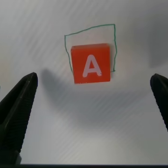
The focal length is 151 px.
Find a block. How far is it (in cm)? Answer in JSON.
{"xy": [91, 63], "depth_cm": 11.8}
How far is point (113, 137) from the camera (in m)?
0.17
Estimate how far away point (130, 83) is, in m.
0.14
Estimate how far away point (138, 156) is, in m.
0.18
